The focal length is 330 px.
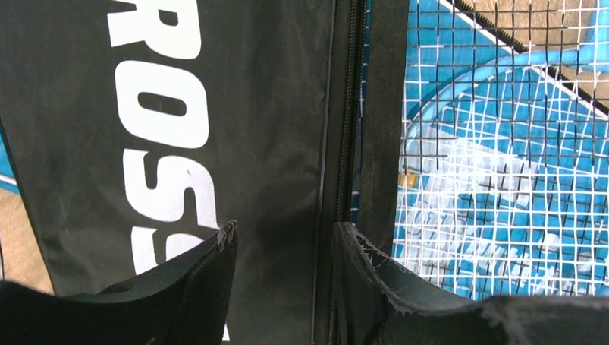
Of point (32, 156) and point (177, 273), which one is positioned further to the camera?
point (32, 156)

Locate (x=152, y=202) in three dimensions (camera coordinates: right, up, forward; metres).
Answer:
(-0.081, -0.016, 0.175)

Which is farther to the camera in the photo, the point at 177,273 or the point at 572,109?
the point at 572,109

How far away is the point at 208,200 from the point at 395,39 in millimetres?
129

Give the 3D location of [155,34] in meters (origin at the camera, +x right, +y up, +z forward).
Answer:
(-0.077, 0.071, 0.169)

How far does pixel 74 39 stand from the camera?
17.1cm

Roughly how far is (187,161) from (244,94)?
0.046 metres

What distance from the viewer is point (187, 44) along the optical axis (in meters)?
0.168

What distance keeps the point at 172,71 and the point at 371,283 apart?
147 millimetres

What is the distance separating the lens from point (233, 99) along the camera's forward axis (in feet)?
0.549

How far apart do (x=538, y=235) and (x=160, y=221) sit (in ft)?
0.677

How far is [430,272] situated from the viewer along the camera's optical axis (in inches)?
6.95

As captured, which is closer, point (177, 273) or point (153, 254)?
point (177, 273)

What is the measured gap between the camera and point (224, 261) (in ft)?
0.368

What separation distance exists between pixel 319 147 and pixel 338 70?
0.039 meters

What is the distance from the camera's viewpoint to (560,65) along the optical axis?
6.79 inches

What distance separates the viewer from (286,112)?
0.164m

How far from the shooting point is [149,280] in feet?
0.272

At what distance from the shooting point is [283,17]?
164 mm

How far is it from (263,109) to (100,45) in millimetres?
93

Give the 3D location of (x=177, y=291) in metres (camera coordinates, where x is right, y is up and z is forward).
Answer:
(-0.029, -0.027, 0.075)
